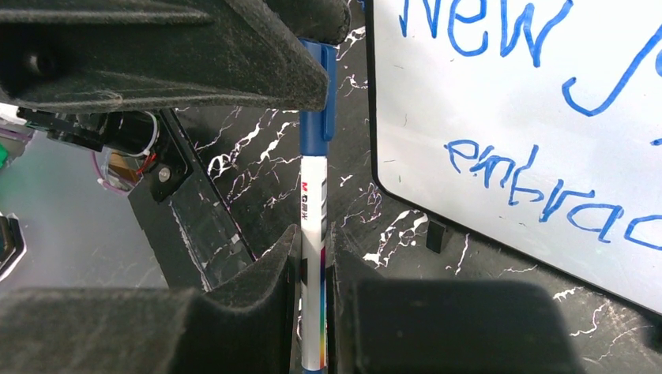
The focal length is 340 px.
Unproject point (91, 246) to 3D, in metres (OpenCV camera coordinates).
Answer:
(-0.353, 0.088, 0.499)

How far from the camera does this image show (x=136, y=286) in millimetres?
442

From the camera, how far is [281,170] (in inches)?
14.88

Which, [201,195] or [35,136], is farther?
[35,136]

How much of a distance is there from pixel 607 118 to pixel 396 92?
0.368 feet

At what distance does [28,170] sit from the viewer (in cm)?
62.2

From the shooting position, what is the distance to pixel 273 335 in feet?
0.163

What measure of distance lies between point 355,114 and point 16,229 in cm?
64.0

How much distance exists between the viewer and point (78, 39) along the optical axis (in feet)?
0.274

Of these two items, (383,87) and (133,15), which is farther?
(383,87)

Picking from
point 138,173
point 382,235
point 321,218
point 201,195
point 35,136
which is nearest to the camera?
point 321,218

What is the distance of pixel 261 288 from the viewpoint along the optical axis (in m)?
0.078

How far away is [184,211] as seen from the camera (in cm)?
43.1

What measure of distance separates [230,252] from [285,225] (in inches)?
3.09

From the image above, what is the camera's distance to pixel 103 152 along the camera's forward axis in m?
0.527

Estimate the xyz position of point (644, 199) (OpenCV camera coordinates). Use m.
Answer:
(0.155, 0.006, 0.167)

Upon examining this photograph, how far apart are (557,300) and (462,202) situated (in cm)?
10.2

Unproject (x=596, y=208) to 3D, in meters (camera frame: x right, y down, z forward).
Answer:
(0.147, 0.012, 0.186)

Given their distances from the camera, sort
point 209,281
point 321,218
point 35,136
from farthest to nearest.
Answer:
point 35,136 → point 209,281 → point 321,218

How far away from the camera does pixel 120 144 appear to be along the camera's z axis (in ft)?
1.422

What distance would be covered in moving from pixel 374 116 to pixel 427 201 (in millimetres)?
81

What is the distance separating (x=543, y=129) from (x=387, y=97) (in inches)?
3.74

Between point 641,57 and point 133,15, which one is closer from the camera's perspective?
point 133,15
